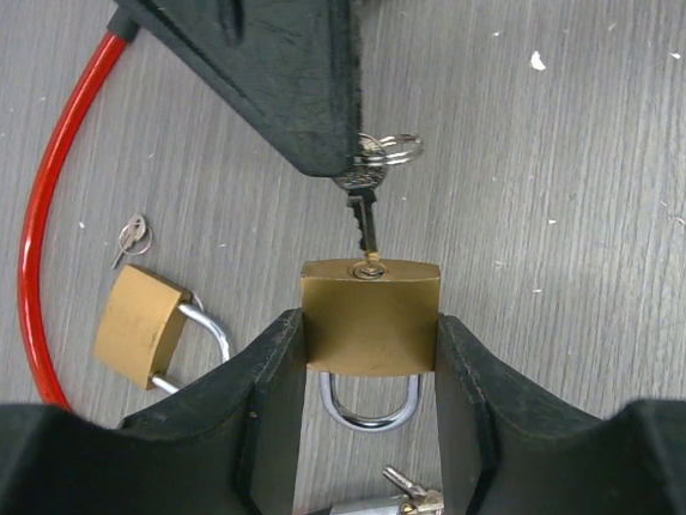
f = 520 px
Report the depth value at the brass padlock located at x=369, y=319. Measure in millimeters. 135
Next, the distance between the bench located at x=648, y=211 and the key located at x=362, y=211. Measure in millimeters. 171
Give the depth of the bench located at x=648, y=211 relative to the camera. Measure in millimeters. 231
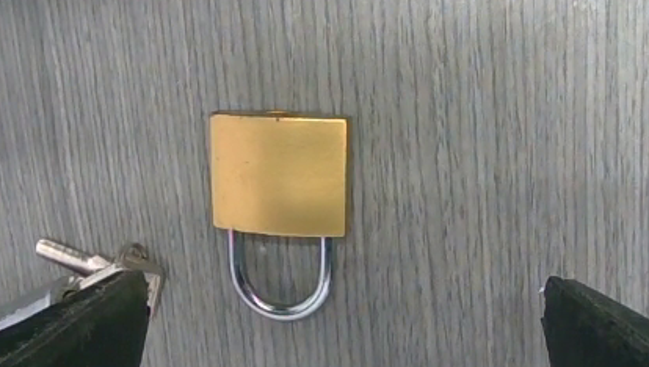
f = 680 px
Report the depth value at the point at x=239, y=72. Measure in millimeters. 185
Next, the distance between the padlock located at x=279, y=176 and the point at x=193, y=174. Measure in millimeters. 31
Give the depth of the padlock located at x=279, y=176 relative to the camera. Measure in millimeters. 175
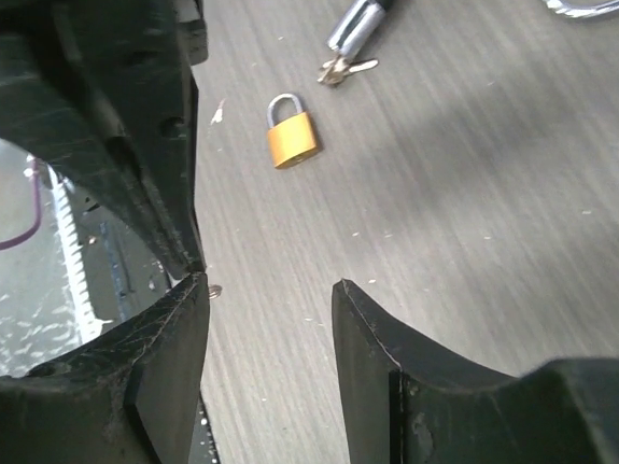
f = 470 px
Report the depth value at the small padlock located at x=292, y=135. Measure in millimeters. 348
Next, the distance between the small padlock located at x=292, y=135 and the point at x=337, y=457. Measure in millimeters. 231
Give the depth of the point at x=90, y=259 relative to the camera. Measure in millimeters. 456
